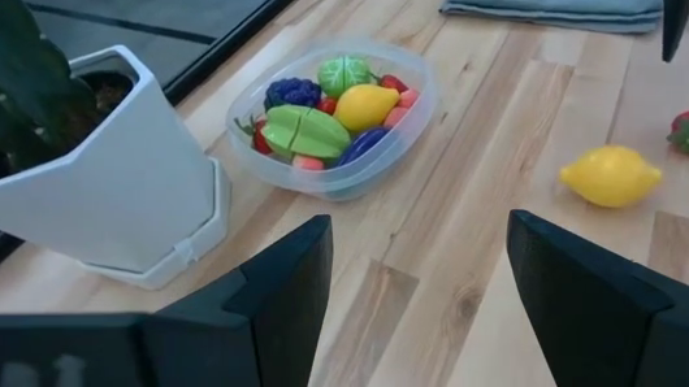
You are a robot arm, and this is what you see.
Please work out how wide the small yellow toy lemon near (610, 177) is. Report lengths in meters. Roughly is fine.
Around 0.05 meters, I'd say.
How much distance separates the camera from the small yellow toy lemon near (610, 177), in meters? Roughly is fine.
Roughly 0.29 meters from the viewpoint.
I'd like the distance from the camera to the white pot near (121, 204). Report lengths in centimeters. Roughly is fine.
The white pot near (121, 204) sits about 27 centimeters away.
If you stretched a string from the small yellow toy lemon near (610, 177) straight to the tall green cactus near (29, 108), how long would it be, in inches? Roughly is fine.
My estimate is 14 inches.
